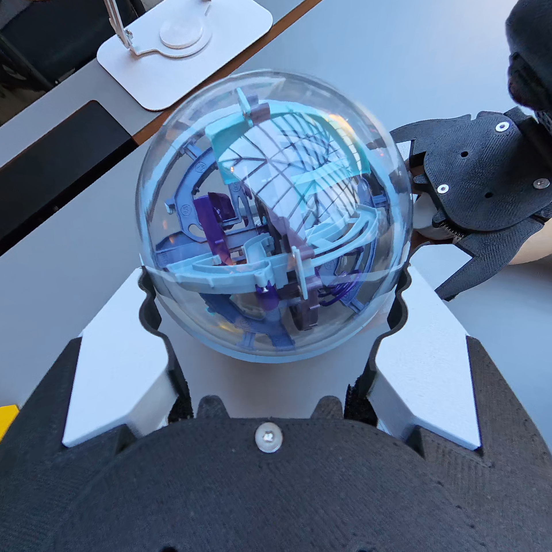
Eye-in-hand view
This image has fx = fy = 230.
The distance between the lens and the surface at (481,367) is 68mm.
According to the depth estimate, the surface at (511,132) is 132mm from the camera.
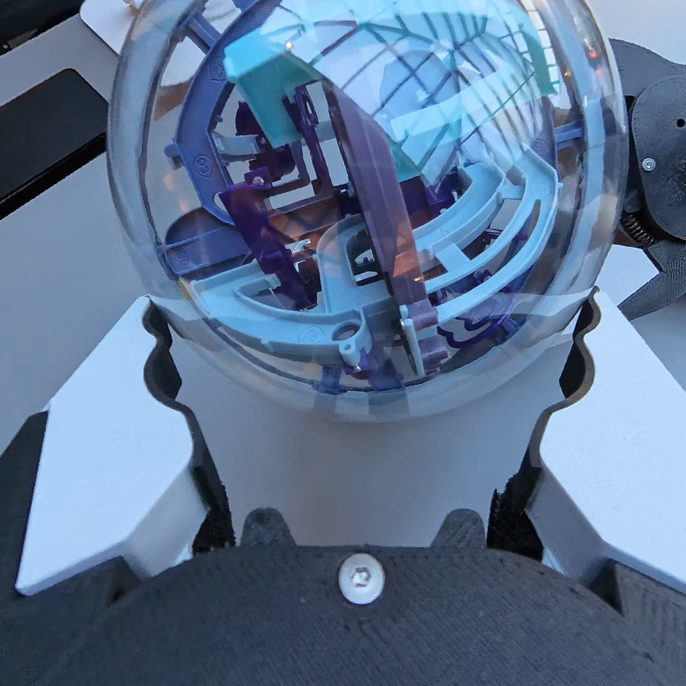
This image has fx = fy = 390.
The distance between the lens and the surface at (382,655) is 47mm.
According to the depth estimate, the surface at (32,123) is 351mm from the camera.
